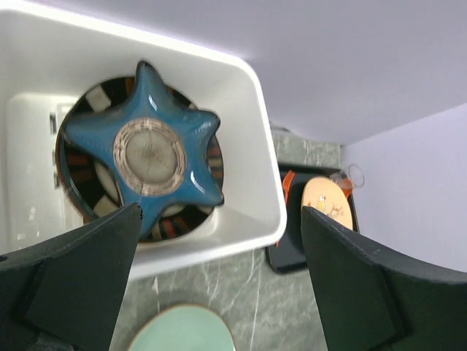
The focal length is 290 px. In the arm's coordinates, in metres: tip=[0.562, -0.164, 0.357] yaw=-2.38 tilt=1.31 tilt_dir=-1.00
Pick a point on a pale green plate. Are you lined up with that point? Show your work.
Pale green plate: at (187, 327)
Where the gripper would land if lowered vertically: (89, 256)
Error right in the picture ≈ 0.151 m
Error up in the picture ≈ -0.095 m
Picture right, in the arm's axes = (cos(yaw), sin(yaw)) = (cos(-2.38), sin(-2.38)) = (-0.724, -0.690)
Picture up, in the arm's axes = (-sin(yaw), cos(yaw)) = (0.690, -0.724)
Move = error right × picture right + error up × picture up = 0.151 × (-0.724, -0.690) + (-0.095) × (0.690, -0.724) = (-0.175, -0.035) m
Goal = tip + move = (0.562, -0.164) + (-0.175, -0.035) = (0.387, -0.199) m
Distance to move = √((-0.175)² + (-0.035)²) = 0.178 m
Lined up (within 0.02 m)? 0.178 ≥ 0.02, so no
